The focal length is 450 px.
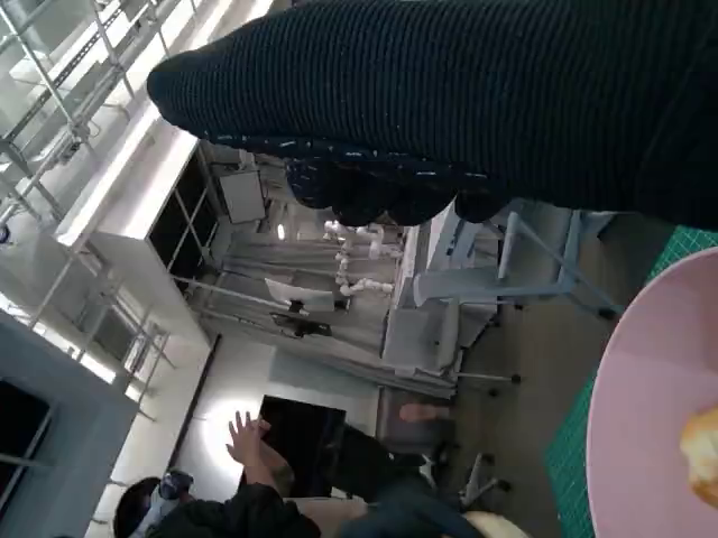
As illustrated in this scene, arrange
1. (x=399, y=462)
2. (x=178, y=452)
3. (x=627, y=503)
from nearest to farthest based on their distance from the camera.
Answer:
1. (x=627, y=503)
2. (x=399, y=462)
3. (x=178, y=452)

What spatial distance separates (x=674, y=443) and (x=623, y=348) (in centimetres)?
7.4

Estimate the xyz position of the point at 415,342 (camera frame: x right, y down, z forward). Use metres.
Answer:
(0.410, 0.532, 3.200)

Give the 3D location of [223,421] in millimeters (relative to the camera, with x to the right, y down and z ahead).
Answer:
(-1247, 1441, 4190)

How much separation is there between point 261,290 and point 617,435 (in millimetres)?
4643

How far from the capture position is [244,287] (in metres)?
4.784

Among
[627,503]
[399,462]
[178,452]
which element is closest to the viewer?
[627,503]

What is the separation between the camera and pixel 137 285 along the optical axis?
350.5cm

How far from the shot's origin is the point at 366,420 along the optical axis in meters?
4.275

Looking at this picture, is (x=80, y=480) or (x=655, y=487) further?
(x=80, y=480)

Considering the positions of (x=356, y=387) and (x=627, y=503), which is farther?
(x=356, y=387)

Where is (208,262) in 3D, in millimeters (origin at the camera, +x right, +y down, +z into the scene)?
(-1584, -48, 4773)

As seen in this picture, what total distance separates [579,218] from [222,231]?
14.191ft

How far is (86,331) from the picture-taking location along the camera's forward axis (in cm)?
313.1

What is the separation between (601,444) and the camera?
0.297m

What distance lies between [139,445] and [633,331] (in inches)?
177.14

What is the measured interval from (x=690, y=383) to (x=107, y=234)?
3.276m

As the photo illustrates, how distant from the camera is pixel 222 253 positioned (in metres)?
4.945

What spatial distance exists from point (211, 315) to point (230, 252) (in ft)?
2.693

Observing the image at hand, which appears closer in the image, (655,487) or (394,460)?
(655,487)

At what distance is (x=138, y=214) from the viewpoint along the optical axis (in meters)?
3.036

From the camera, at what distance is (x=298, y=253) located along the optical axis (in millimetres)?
5010

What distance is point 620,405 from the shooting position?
0.300 meters
